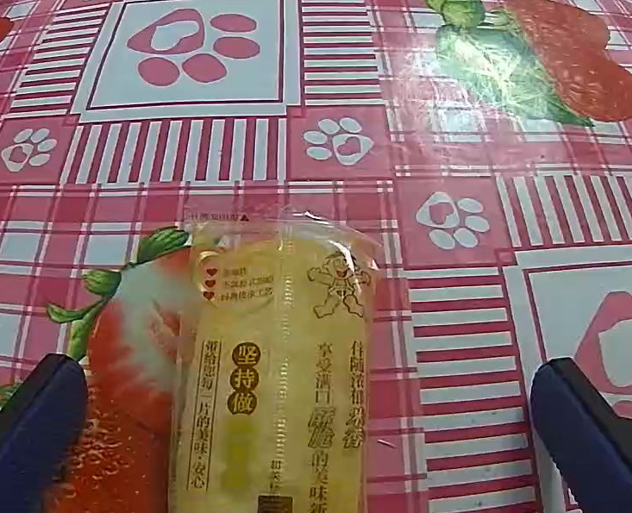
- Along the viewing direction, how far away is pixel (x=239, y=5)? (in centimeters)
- 18.2 cm
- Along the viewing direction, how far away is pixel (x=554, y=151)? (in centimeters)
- 14.8 cm
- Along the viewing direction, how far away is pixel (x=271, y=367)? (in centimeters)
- 10.2 cm
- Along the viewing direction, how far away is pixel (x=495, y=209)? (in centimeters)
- 13.7 cm
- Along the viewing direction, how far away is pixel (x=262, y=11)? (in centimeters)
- 18.0 cm
